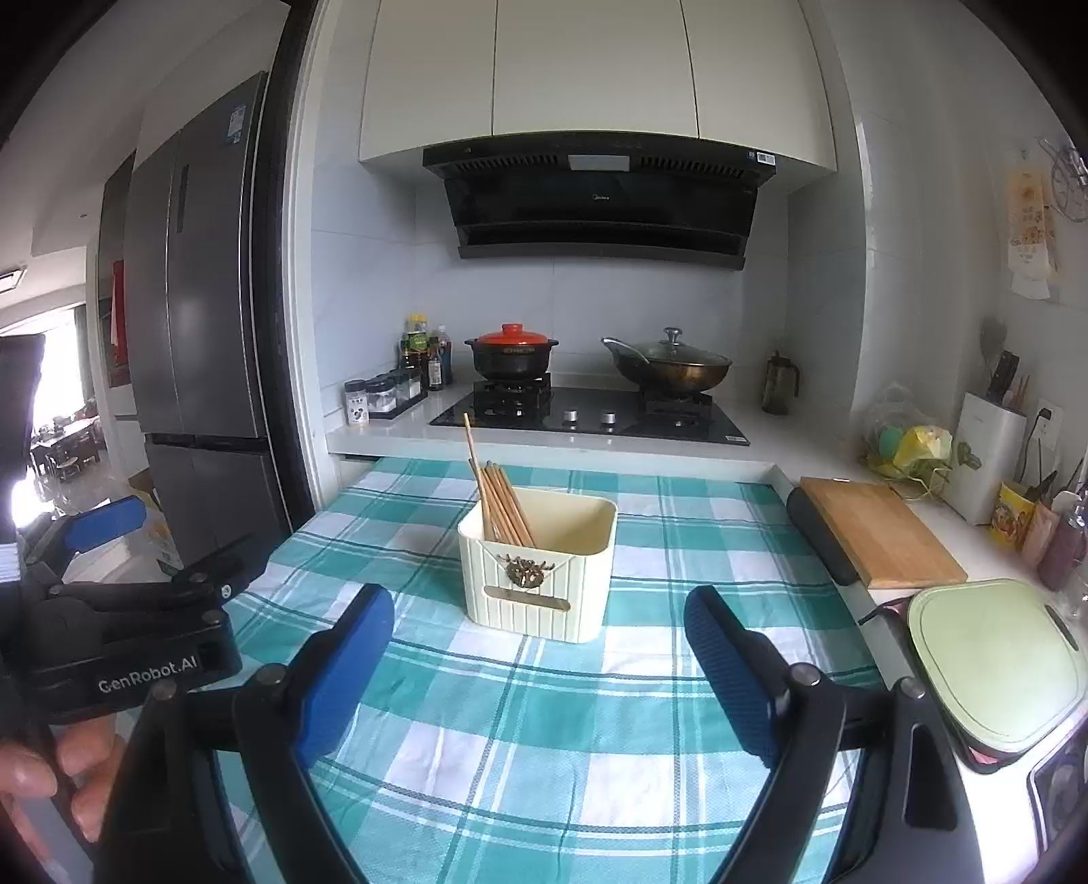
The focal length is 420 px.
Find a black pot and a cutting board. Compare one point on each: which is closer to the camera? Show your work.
Black pot: at (511, 354), depth: about 103.8 cm
Cutting board: at (889, 545), depth: about 44.3 cm
Depths: 44.3 < 103.8
Closer to the camera: cutting board
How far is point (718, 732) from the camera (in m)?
0.319
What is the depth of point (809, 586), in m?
0.501
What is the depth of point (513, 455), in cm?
87.3
